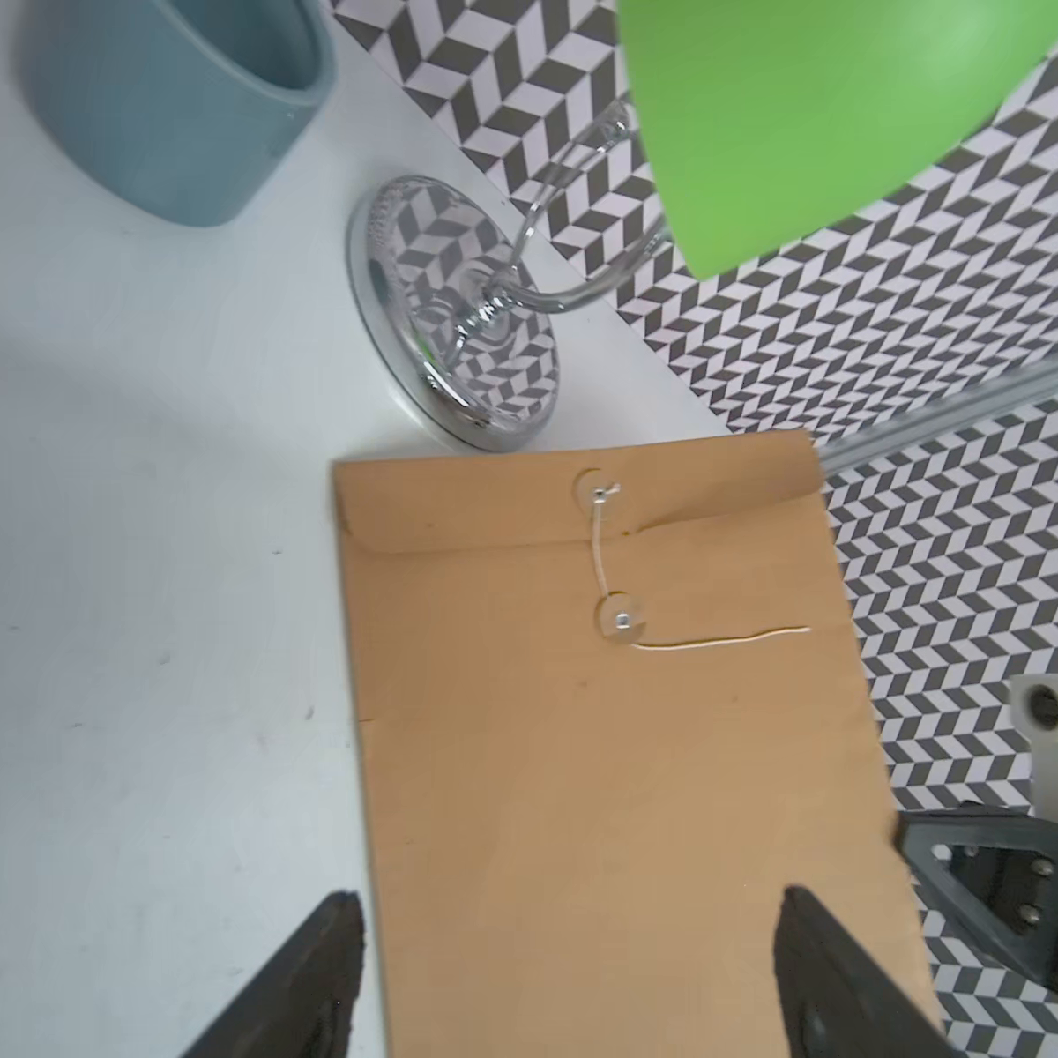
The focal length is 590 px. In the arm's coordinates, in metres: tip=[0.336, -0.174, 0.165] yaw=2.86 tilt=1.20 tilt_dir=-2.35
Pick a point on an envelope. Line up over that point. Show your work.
Envelope: pixel (607, 791)
Going straight down, the gripper lands at: (141, 891)
Gap right in the image ~ 0.151 m
Gap up in the image ~ 0.036 m
Image right, in the arm's axes = (cos(yaw), sin(yaw)) = (cos(2.86), sin(2.86)) = (-0.961, 0.278)
Image up, in the arm's axes = (-sin(yaw), cos(yaw)) = (-0.278, -0.961)
Move = gap right * image right + gap up * image up = 0.151 * (-0.961, 0.278) + 0.036 * (-0.278, -0.961) = (-0.155, 0.007) m
Goal = tip + move = (0.336, -0.174) + (-0.155, 0.007) = (0.181, -0.167) m
Length of the move = sqrt((-0.155)**2 + 0.007**2) = 0.155 m
Lined up before the move (within 0.02 m)? 0.155 >= 0.02, so no
